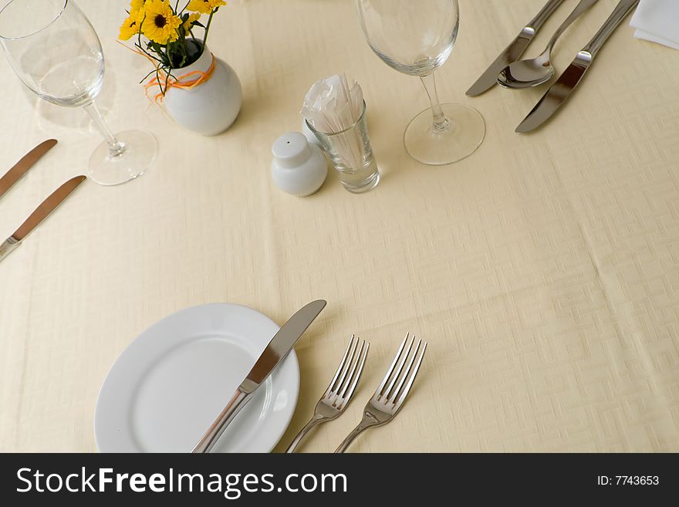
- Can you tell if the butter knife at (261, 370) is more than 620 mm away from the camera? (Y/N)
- Y
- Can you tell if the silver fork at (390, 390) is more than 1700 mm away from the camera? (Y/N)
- N
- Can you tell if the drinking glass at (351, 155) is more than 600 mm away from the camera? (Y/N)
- Y
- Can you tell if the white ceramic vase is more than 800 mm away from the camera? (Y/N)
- Y
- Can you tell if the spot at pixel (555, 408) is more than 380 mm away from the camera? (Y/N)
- Y
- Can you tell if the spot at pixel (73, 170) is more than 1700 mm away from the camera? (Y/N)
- N
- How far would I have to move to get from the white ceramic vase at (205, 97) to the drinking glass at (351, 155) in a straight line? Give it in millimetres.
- 196 mm
